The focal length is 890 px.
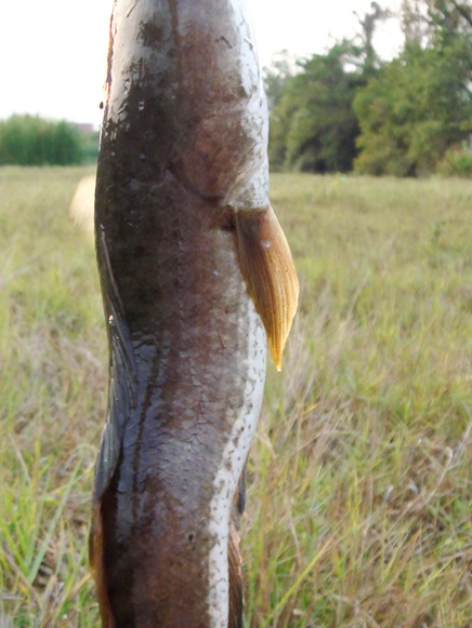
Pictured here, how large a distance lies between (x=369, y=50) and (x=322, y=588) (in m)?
27.5

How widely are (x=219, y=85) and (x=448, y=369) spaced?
89.5 inches

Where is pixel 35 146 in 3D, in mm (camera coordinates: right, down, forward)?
(-4977, -4166, 22472)

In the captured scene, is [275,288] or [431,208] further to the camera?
[431,208]

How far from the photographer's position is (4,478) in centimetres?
215

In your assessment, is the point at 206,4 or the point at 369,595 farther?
the point at 369,595

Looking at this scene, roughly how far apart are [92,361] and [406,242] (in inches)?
149

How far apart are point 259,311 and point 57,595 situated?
1.08 meters

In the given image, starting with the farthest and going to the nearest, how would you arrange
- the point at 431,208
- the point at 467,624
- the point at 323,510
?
1. the point at 431,208
2. the point at 323,510
3. the point at 467,624

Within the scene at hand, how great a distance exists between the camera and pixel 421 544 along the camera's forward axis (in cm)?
216

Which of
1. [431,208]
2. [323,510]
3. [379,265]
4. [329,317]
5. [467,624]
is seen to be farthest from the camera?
[431,208]

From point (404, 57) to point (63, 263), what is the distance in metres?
21.7

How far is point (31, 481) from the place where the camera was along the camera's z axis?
2.07 m

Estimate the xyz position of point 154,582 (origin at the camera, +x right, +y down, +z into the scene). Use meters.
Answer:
(-0.09, 0.29, 0.95)

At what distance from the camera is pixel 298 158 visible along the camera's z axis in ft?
91.7

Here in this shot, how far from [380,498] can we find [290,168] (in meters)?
26.0

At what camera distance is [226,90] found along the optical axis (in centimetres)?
100

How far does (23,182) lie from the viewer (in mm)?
14251

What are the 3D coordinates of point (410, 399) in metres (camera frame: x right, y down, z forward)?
(0.57, 0.28, 2.86)

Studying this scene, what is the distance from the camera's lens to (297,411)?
2.68 m

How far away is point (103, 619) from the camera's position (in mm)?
953

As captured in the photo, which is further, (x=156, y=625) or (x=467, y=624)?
(x=467, y=624)

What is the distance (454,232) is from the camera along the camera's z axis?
6.68 metres
